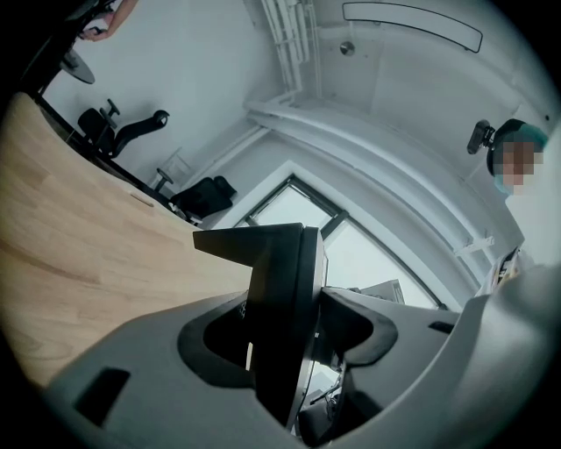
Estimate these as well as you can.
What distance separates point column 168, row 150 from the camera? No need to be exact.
Roughly 53 in from the viewpoint.

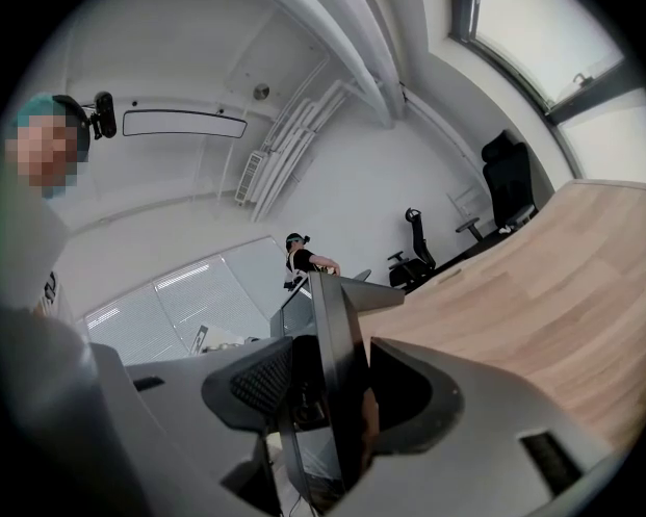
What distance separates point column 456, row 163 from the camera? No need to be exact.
Roughly 55 in from the viewpoint.

